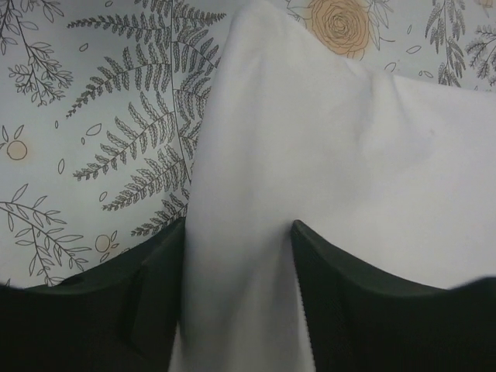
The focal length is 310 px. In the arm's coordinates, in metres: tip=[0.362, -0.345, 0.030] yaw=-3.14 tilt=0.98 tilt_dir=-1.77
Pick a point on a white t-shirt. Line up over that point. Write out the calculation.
White t-shirt: pixel (326, 154)
Going straight down, the gripper lands at: (239, 225)
Offset right in the image ≈ 0.042 m
Offset up in the image ≈ 0.036 m
Image right, in the arm's axes = (cos(yaw), sin(yaw)) = (cos(-3.14), sin(-3.14)) = (-1.000, -0.002)
Image up, in the arm's axes = (-sin(yaw), cos(yaw)) = (0.002, -1.000)
Move = offset right × image right + offset up × image up = 0.042 × (-1.000, -0.002) + 0.036 × (0.002, -1.000) = (-0.042, -0.036) m
Target = tip + move = (0.362, -0.345) + (-0.042, -0.036) = (0.320, -0.381) m
Distance to move = √((-0.042)² + (-0.036)²) = 0.055 m
Lined up before moving (within 0.02 m)? 0.055 ≥ 0.02, so no
